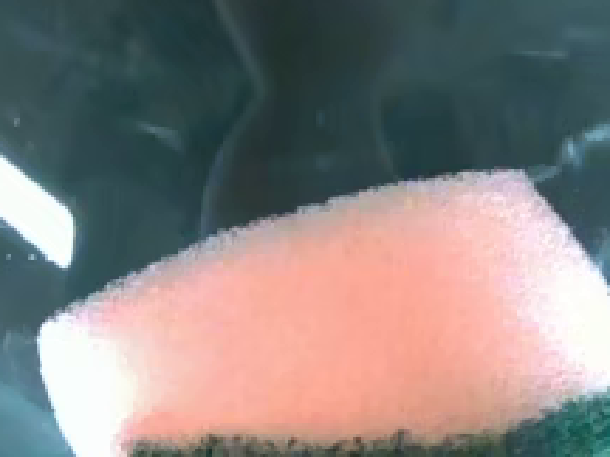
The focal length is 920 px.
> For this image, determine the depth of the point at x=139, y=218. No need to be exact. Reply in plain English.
Around 154 mm.
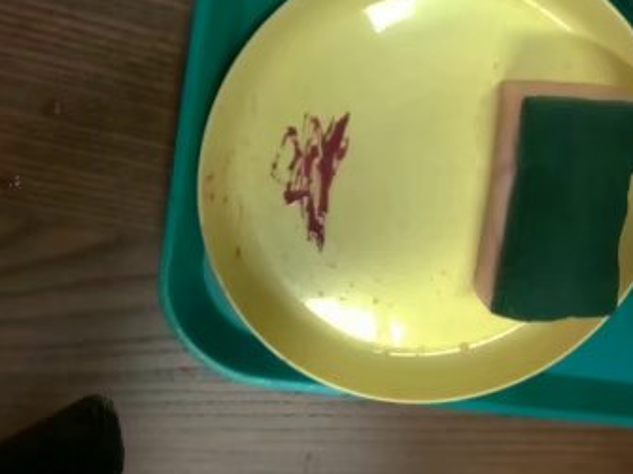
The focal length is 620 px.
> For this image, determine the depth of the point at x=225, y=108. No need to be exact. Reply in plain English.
Around 230 mm.
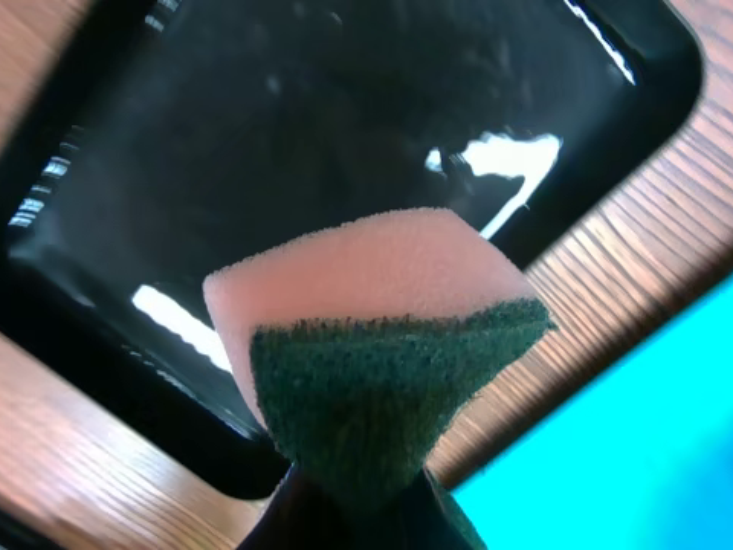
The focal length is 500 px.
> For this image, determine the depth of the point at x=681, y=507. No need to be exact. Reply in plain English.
Around 279 mm.
